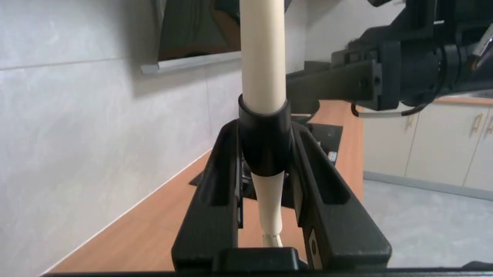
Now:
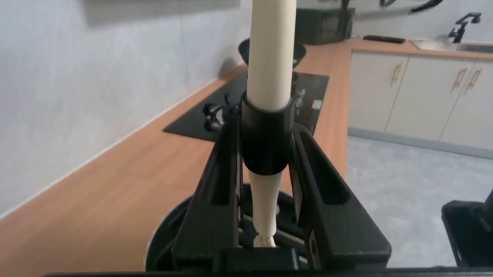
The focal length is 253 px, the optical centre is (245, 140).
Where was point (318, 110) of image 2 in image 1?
[334, 162]
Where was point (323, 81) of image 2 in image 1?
[338, 131]
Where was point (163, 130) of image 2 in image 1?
[189, 183]
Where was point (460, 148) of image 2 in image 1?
[488, 193]
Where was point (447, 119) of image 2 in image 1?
[469, 164]
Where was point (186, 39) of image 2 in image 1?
[211, 99]
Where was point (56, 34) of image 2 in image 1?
[109, 107]
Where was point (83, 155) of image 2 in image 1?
[120, 207]
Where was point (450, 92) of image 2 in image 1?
[468, 137]
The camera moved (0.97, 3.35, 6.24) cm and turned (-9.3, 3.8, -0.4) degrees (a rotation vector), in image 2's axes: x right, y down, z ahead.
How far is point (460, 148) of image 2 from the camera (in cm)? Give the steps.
Match in image 1: (488, 193)
Lens distortion: too large to triangulate
Depth by eye: about 169.8 cm
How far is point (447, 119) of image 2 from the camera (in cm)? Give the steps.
Match in image 1: (469, 164)
Lens distortion: small
With the camera's turn undone = (469, 164) rotated by (9.3, -3.8, 0.4) degrees = (440, 124)
Shift in x = 440 - 447 = -7 px, too small to triangulate
Depth by eye: about 164.6 cm
